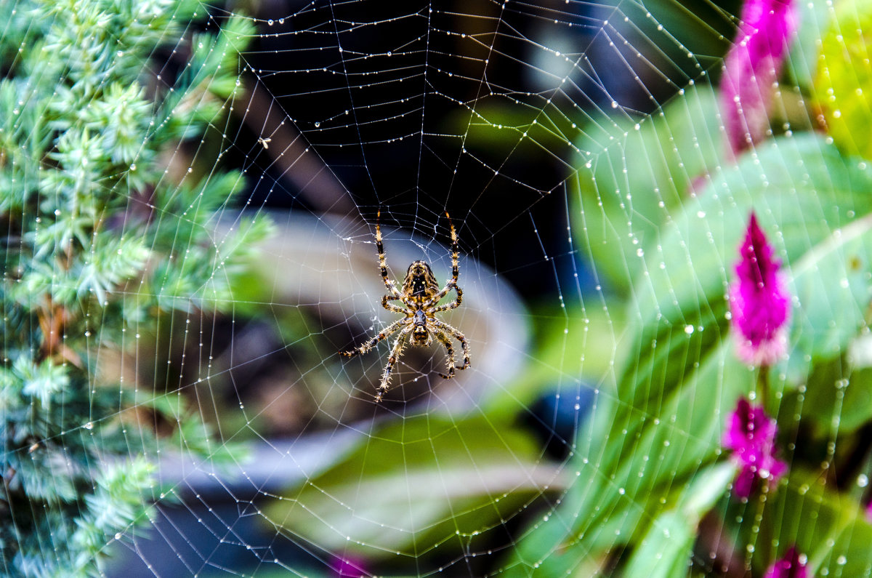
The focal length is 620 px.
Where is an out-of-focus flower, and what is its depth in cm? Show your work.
Pixel: (759, 301)
Edge pixels: (751, 212), (762, 364)
Size in pixels = sqrt((762 - 751)^2 + (364 - 212)^2) = 152 px
True size: about 3.3 cm
Distance = focal length * true size / size in pixels = 620 * 3.3 / 152 = 13.5 cm
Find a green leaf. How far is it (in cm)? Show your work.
Pixel: (418, 487)
Edge pixels: (269, 518), (556, 466)
Size in pixels = sqrt((556 - 269)^2 + (518 - 466)^2) = 292 px
True size: about 9.6 cm
Distance = focal length * true size / size in pixels = 620 * 9.6 / 292 = 20.4 cm
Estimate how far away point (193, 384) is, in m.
0.23
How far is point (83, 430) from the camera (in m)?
0.15
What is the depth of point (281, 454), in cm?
22.2
